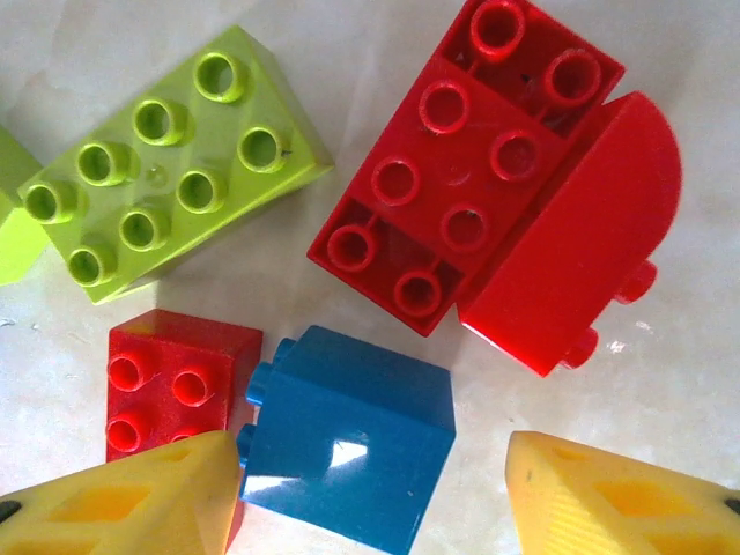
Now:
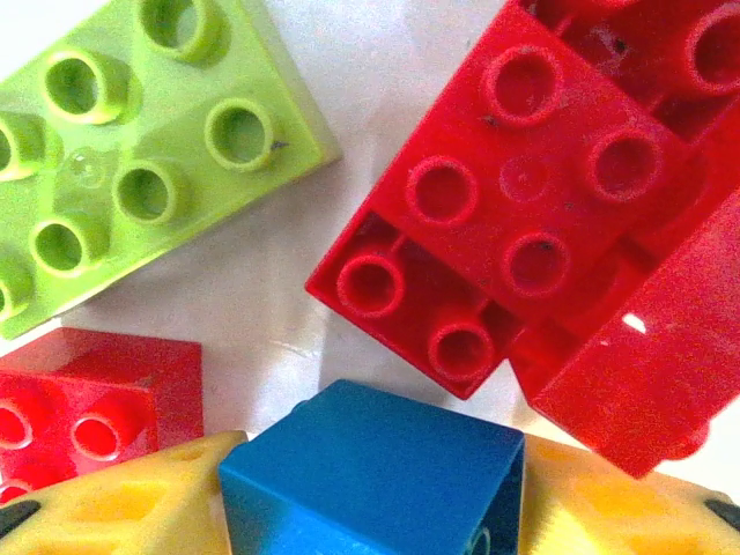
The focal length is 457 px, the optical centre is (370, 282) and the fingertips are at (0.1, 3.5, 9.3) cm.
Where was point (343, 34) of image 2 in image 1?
[334, 80]
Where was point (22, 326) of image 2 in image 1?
[110, 292]
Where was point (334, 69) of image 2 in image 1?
[329, 105]
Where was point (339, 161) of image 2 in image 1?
[333, 169]
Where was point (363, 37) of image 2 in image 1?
[348, 82]
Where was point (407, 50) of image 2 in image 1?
[379, 89]
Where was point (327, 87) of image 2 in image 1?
[324, 118]
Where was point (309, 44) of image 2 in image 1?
[310, 88]
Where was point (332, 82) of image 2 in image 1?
[327, 114]
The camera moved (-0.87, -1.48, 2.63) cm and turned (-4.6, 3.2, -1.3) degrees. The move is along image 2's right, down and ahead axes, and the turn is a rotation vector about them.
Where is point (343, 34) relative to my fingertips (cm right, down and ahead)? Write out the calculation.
In image 1: (334, 80)
Lens distortion: small
With the camera's turn undone = (334, 80) rotated by (4.6, -3.2, 1.3) degrees = (311, 32)
Parallax in x = 311 - 343 = -32 px
Pixels from centre = 311 - 370 = -59 px
Depth = (focal length * move right - pixels from centre * move ahead) / parallax = (457 * (-0.87) - (-59) * 2.63) / (-32) = (-397.59 - (-155.17)) / (-32) = -242.42 / (-32) = 7.6 cm
Right of the camera = (x - centre x) * depth / focal length = (343 - 370) * 7.6 / 457 = -0.4 cm
Down from the camera = (y - centre y) * depth / focal length = (34 - 282) * 7.6 / 457 = -4.1 cm
From the fingertips = (right, down, depth) - fingertips = (-0.4, -4.1, 7.6) - (0.1, 3.5, 9.3) = (-0.5, -7.6, -1.7) cm
Between the fingers? no
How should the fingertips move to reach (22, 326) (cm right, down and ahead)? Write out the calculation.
In image 1: (110, 292)
Lens distortion: small
With the camera's turn undone = (110, 292) rotated by (4.6, -3.2, 1.3) degrees = (75, 249)
Parallax in y = 249 - 326 = -77 px
Pixels from centre = 249 - 282 = -33 px
Depth = (focal length * move down - pixels from centre * move ahead) / parallax = (457 * (-1.48) - (-33) * 2.63) / (-77) = (-676.36 - (-86.79)) / (-77) = -589.57 / (-77) = 7.7 cm
Right of the camera = (x - centre x) * depth / focal length = (22 - 370) * 7.7 / 457 = -5.9 cm
Down from the camera = (y - centre y) * depth / focal length = (326 - 282) * 7.7 / 457 = 0.7 cm
From the fingertips = (right, down, depth) - fingertips = (-5.9, 0.7, 7.7) - (0.1, 3.5, 9.3) = (-6.0, -2.8, -1.6) cm
Between the fingers? no
